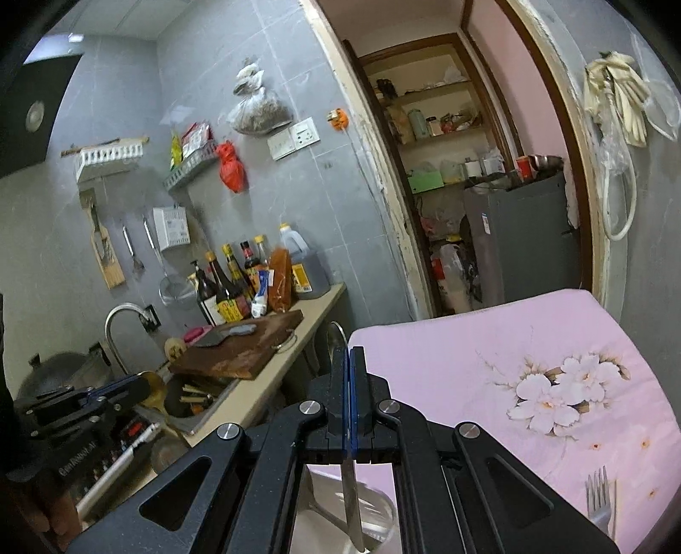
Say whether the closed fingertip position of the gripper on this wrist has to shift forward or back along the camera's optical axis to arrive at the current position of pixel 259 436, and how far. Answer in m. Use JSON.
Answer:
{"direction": "back", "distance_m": 0.060}

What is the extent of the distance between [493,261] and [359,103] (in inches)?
37.25

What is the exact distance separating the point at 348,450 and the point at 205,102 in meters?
1.172

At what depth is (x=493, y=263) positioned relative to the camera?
1156 millimetres

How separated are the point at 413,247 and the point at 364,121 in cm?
41.8

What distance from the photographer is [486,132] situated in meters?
1.555

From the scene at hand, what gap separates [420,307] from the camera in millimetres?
852

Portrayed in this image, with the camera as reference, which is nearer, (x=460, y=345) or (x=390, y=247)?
(x=460, y=345)

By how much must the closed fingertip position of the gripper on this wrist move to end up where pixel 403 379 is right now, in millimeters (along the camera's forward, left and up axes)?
(239, -91, -102)

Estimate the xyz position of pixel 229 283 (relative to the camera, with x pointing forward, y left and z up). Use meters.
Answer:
(0.830, 0.382, 0.013)

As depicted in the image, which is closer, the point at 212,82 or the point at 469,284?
the point at 212,82

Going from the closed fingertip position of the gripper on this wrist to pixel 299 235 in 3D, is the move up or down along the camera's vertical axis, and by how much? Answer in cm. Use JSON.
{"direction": "up", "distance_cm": 19.6}

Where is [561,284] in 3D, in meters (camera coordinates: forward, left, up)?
(0.963, -1.088, 0.011)

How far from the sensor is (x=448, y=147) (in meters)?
1.719

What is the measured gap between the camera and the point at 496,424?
0.765 ft

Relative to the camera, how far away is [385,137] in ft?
2.513

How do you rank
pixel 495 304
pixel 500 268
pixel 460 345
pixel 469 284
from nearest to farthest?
pixel 460 345 → pixel 500 268 → pixel 495 304 → pixel 469 284

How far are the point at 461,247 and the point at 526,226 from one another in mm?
745

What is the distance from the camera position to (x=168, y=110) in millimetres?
793

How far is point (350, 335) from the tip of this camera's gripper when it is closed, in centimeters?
84.4

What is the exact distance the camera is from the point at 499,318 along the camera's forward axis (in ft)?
1.308

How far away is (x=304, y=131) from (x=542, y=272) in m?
1.176

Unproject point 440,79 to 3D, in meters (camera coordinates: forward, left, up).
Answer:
(1.461, -0.773, 1.633)

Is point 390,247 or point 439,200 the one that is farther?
point 439,200

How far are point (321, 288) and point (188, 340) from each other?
1.684ft

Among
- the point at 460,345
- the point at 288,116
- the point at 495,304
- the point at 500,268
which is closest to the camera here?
the point at 460,345

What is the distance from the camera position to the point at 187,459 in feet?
0.168
